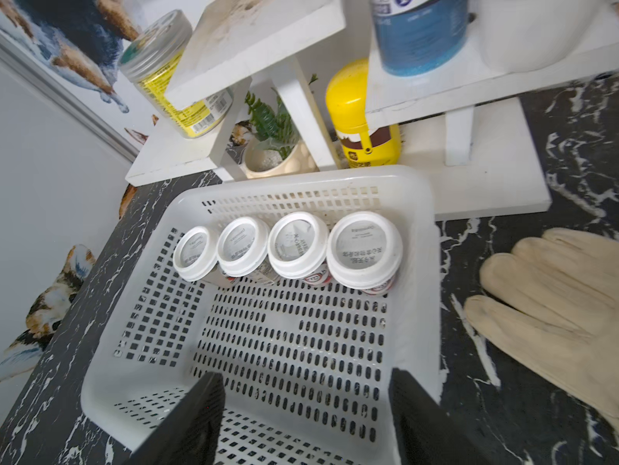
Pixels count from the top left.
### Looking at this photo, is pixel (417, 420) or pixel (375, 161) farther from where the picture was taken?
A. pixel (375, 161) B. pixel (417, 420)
A

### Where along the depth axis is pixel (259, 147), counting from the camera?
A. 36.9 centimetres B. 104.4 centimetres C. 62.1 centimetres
A

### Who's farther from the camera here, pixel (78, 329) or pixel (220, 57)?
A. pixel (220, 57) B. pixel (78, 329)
B

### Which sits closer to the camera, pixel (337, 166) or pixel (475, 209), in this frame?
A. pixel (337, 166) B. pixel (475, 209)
B

